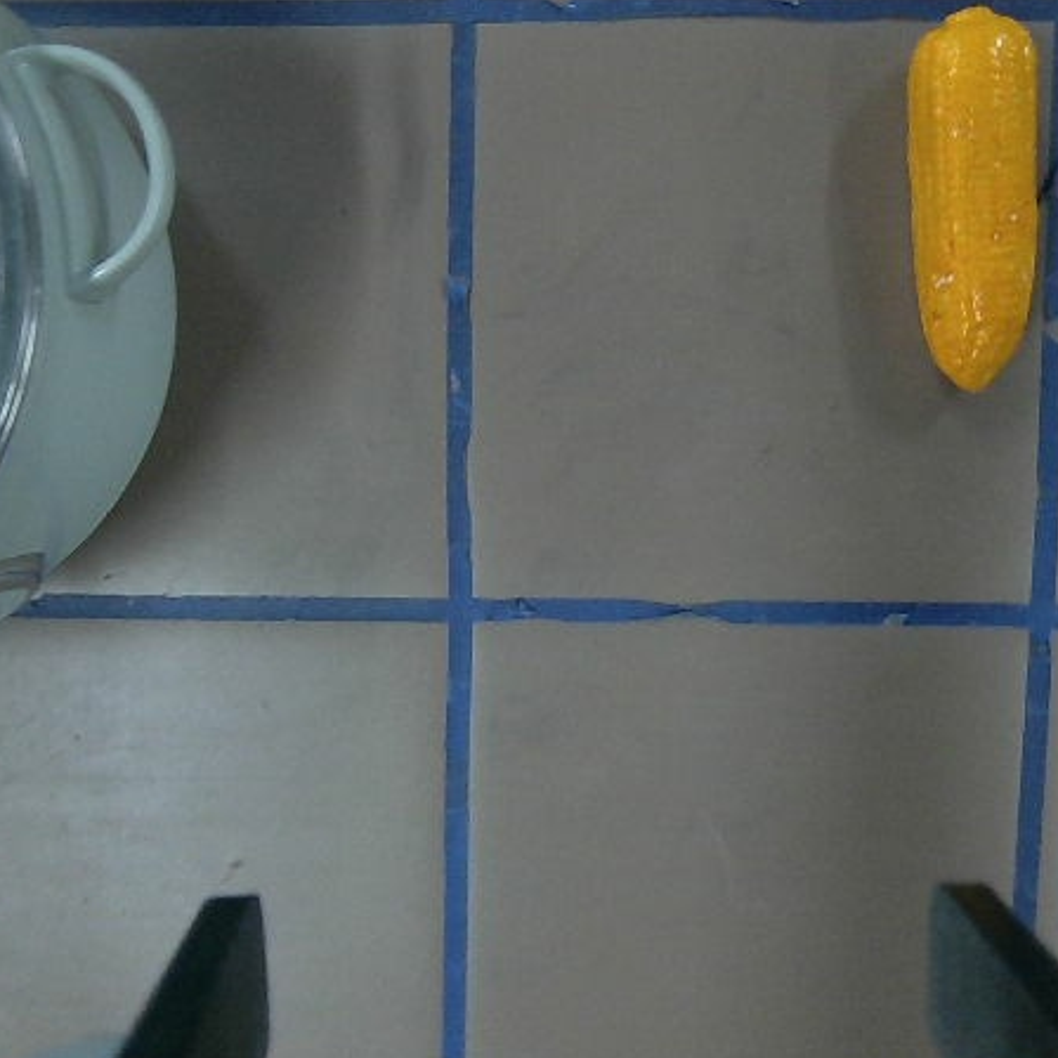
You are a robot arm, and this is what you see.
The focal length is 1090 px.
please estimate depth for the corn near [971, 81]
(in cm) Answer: I'd estimate 38.6 cm.
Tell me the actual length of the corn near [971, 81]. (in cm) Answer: Somewhere around 13.7 cm.
